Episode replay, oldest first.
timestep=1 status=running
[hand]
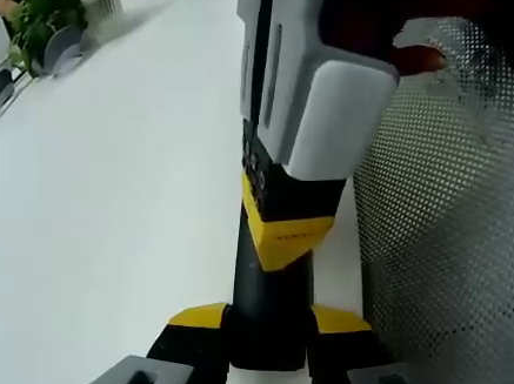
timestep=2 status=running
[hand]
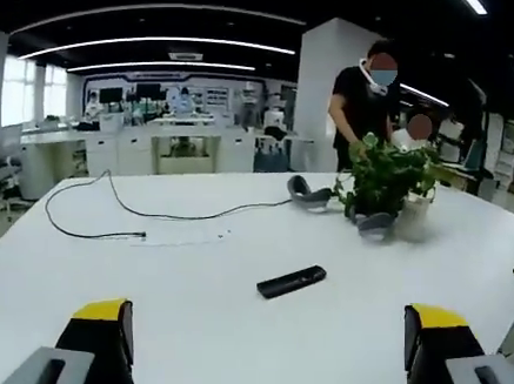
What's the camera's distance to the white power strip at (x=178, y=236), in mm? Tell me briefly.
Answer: About 602 mm.
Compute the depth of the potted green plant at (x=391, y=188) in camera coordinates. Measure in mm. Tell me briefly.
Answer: 658 mm, roughly.
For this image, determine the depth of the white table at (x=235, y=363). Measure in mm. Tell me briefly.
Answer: 283 mm or so.
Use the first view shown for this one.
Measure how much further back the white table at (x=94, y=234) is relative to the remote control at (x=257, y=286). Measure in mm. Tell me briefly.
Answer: Around 37 mm deeper.
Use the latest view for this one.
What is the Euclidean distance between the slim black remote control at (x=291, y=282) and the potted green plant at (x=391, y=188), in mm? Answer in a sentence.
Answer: They're about 432 mm apart.
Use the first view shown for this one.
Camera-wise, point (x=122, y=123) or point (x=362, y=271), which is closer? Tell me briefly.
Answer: Point (x=362, y=271).
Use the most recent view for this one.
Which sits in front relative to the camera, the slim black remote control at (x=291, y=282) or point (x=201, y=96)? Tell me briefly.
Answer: Closer: the slim black remote control at (x=291, y=282)
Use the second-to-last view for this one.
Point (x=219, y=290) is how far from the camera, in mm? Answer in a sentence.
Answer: I'd say 132 mm.
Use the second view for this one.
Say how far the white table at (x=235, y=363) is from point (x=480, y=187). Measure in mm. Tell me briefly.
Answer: Roughly 2204 mm.
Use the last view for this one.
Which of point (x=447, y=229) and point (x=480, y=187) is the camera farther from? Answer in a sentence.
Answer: Point (x=480, y=187) is further.
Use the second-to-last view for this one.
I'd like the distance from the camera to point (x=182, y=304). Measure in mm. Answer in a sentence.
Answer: The camera is 127 mm from point (x=182, y=304).
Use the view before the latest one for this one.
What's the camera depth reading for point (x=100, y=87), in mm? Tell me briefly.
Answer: Close to 268 mm.
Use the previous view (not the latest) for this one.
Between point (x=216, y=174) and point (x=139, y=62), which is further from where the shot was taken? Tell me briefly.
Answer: Point (x=139, y=62), I'd say.
